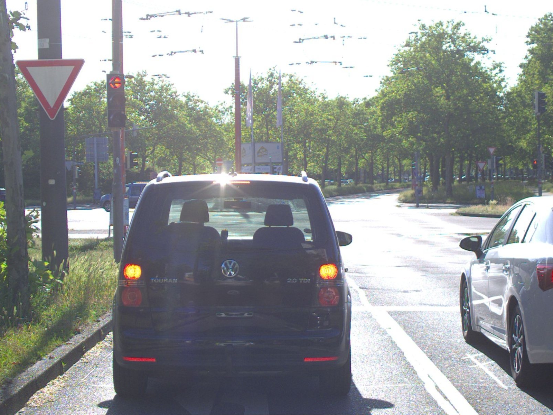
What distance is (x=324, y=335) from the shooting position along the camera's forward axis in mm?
7992

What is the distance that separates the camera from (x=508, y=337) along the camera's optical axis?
9.78m

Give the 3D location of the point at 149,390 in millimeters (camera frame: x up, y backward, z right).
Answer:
(-1307, -8501, -908)

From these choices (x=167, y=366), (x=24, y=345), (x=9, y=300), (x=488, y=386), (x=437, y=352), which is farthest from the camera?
(x=9, y=300)

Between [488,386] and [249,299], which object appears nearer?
[249,299]

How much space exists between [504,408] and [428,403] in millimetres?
580

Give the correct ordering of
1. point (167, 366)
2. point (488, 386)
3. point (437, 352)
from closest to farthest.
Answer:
point (167, 366), point (488, 386), point (437, 352)

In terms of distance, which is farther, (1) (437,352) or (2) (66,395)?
(1) (437,352)

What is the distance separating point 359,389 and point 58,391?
2.29m

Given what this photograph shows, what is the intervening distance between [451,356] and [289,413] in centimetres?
313

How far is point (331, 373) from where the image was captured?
26.4 ft

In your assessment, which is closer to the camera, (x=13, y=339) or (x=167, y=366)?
(x=167, y=366)

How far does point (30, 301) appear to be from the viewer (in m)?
12.0

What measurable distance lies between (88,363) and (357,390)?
2821 mm

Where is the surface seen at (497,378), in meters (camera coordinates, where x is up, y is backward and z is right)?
(-1.38, -9.65, 1.80)

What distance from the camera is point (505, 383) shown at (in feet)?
30.5

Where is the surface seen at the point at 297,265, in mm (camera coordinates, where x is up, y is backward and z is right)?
(-388, -8017, 143)

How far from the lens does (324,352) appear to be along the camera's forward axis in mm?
7955

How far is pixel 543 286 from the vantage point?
28.2 ft

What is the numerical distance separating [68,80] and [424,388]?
24.4 ft

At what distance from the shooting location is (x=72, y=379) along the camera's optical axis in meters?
9.42

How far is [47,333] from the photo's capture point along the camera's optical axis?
11.0 m

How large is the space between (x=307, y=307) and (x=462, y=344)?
4131 mm
